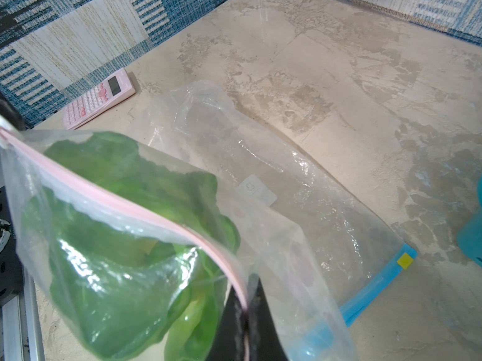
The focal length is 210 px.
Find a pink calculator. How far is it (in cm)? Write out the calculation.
Pixel: (114, 89)
Edges: (63, 120), (129, 79)
Size in the image = √((129 − 63)² + (120 − 79)²) = 78 px
Real size ≈ 15.6 cm
Depth = focal length × real size ÷ size in the image = 210 × 15.6 ÷ 78 = 42.0 cm
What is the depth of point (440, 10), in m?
0.367
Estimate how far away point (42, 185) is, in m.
0.101
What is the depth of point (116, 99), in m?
0.422
